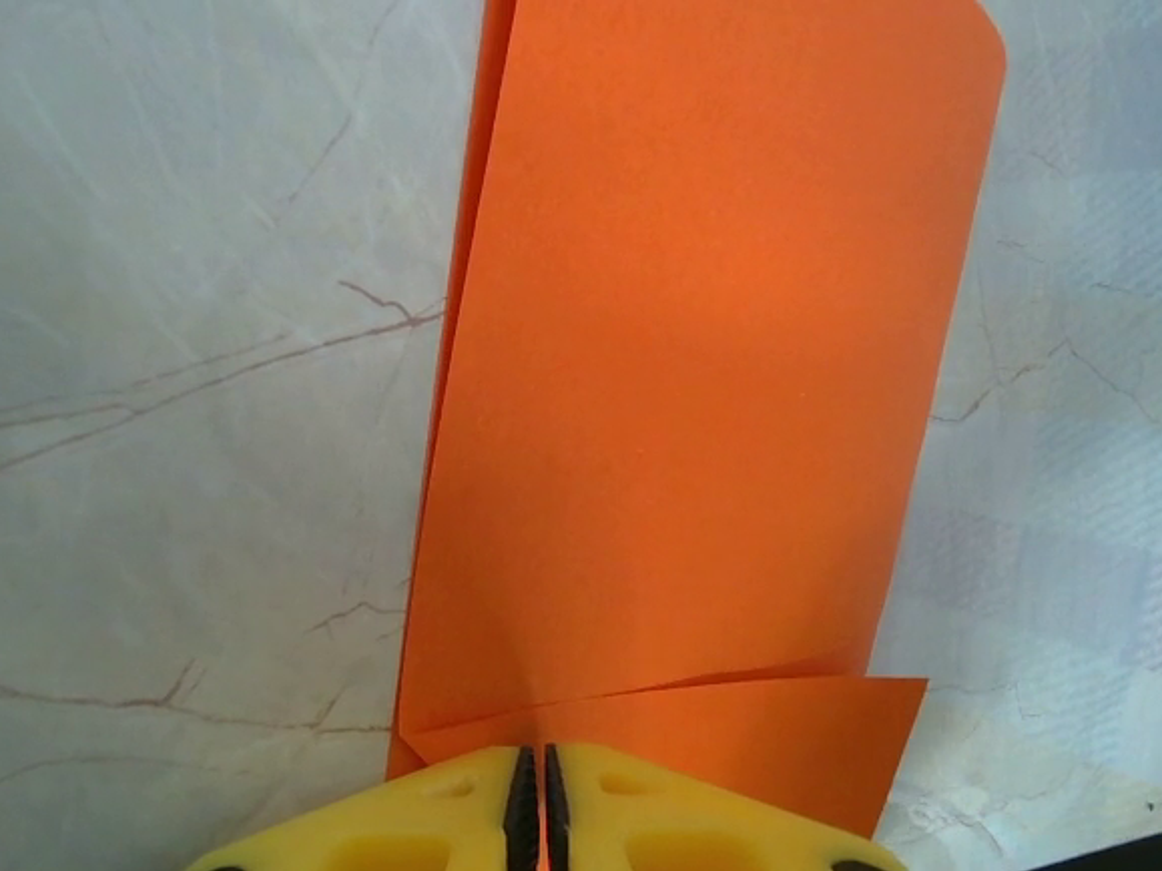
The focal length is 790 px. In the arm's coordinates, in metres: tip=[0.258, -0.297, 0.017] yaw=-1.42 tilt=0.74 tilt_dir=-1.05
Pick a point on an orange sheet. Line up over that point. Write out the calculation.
Orange sheet: at (721, 191)
Going straight down, the gripper lands at: (524, 775)
Offset right in the picture ≈ 0.030 m
Offset up in the picture ≈ 0.068 m
Picture right, in the arm's axes = (cos(yaw), sin(yaw)) = (cos(-1.42), sin(-1.42)) = (0.150, -0.989)
Picture up, in the arm's axes = (-sin(yaw), cos(yaw)) = (0.989, 0.150)
Move = offset right × picture right + offset up × picture up = 0.030 × (0.150, -0.989) + 0.068 × (0.989, 0.150) = (0.072, -0.019) m
New position = tip + move = (0.258, -0.297) + (0.072, -0.019) = (0.330, -0.316) m
Length of the move = √(0.072² + (-0.019)²) = 0.074 m
Already lined up (within 0.02 m)? 0.074 ≥ 0.02, so no
